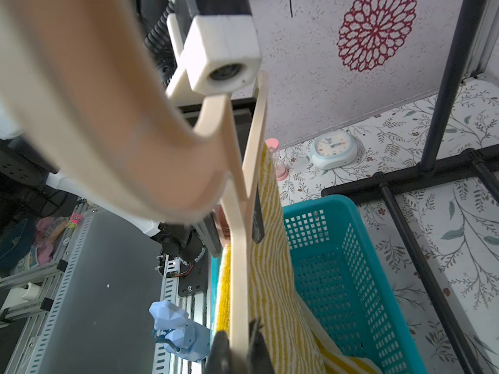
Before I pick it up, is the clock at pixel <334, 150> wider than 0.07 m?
Yep.
